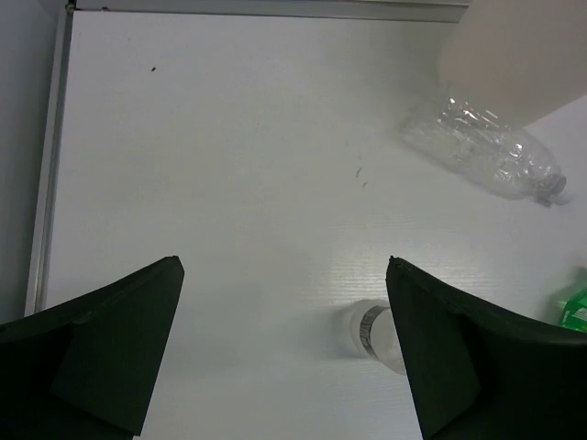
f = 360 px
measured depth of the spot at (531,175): 0.436 m
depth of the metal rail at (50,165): 0.411 m
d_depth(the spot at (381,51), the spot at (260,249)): 0.063 m
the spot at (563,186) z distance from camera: 0.421 m
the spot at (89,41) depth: 0.441 m
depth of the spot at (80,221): 0.397 m
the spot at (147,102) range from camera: 0.431 m
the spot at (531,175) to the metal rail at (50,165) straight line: 0.572 m
